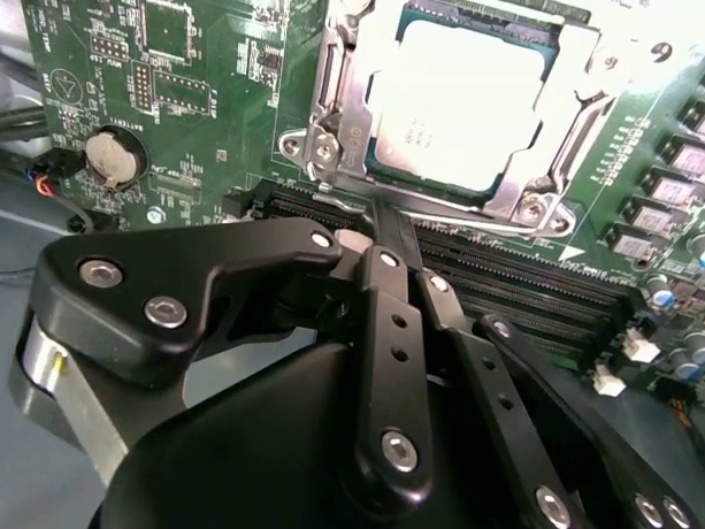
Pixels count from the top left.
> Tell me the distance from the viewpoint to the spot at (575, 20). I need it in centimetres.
11.5 centimetres
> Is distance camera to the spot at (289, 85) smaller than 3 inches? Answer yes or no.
no
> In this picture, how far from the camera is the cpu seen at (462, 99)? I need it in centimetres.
12.8 centimetres
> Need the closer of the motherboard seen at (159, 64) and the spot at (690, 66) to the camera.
the spot at (690, 66)
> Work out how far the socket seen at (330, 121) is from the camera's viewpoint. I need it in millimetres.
143 millimetres
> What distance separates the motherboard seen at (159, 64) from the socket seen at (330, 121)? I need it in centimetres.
6.1 centimetres
